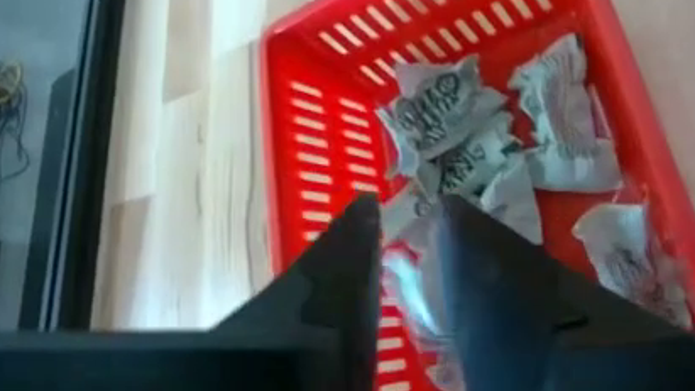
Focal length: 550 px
the depth at the pale packet @ <410, 295> (cm)?
16.4
Is the gripper lined up with the pale packet @ <410, 295> to within 2 cm? True or false?
False.
